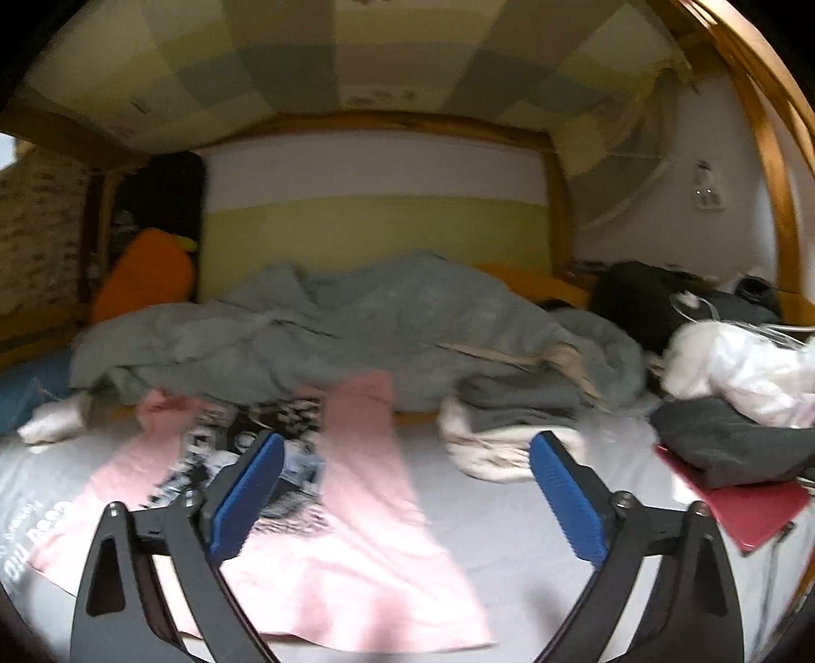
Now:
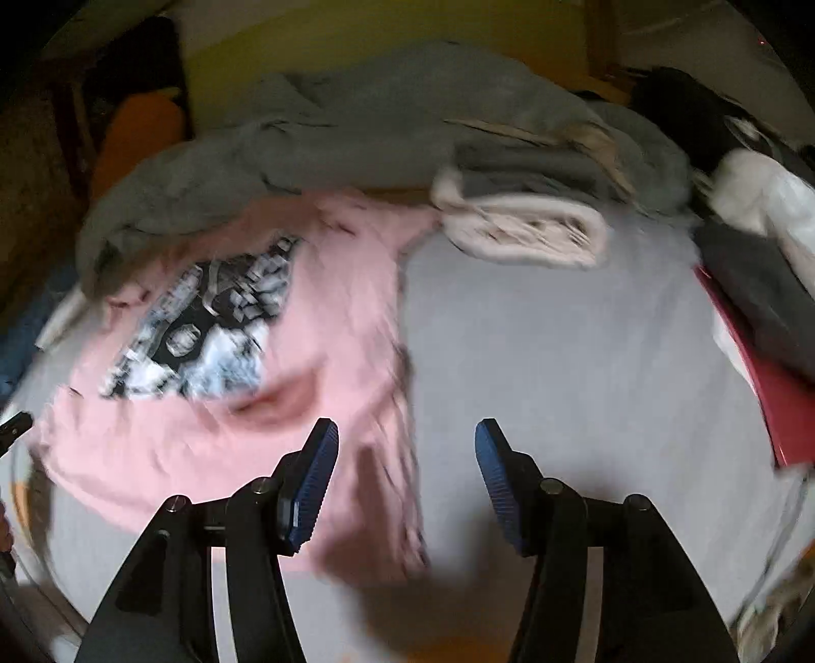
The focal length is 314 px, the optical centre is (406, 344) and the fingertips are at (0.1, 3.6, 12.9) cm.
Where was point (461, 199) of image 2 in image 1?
[468, 433]
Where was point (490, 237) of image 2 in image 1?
[492, 463]
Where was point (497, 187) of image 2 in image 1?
[497, 423]
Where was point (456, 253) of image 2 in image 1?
[465, 478]
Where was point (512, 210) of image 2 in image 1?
[509, 440]
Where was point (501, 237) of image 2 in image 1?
[502, 463]
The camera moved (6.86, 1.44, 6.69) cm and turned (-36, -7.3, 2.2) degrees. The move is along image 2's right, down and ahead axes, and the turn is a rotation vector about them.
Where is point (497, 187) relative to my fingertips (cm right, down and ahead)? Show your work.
Match in image 1: (497, 423)
Lens distortion: too large to triangulate
Estimated depth: about 26.1 cm
Right of the camera: about 8.6 cm
Down from the camera: about -14.8 cm
From the fingertips = (right, down, depth) - fingertips = (8.6, -14.8, 26.1) - (0.1, 3.6, 12.9) = (8.5, -18.4, 13.2) cm
Is that point where the fingertips would close? no
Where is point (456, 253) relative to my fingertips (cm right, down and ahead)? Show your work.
Match in image 1: (465, 478)
Lens distortion: small
Without the rotation = (465, 478) rotated by (36, 7.3, -2.2) degrees = (506, 270)
Shift in x = 506 - 456 = 50 px
Pixels from centre = 506 - 406 = 100 px
Depth = (focal length * move right - pixels from centre * move ahead) / shift = (314 * 6.86 - 100 * 6.69) / 50 = (2154.04 - 669) / 50 = 1485.04 / 50 = 29.7 cm
Right of the camera: about 4.9 cm
Down from the camera: about -8.9 cm
From the fingertips = (right, down, depth) - fingertips = (4.9, -8.9, 29.7) - (0.1, 3.6, 12.9) = (4.8, -12.5, 16.8) cm
Is that point where the fingertips would close? no
